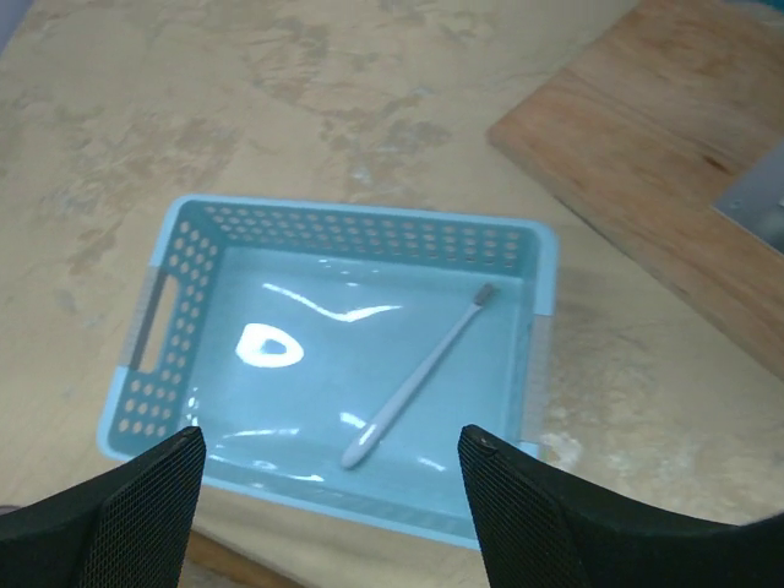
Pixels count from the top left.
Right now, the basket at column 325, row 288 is 322 mm from the gripper tips.
